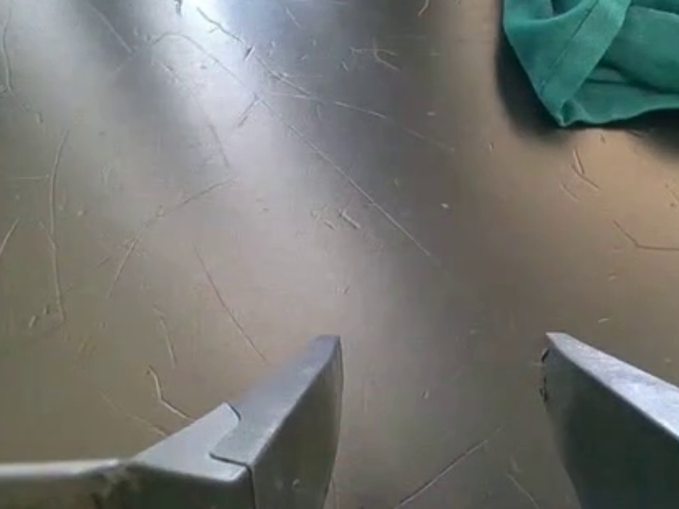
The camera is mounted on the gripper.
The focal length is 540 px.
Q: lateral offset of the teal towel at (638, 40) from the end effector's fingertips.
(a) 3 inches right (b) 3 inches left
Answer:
(a)
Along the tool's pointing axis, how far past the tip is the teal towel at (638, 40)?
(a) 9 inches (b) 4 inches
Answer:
(b)
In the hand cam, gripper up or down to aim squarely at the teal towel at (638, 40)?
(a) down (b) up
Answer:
(b)
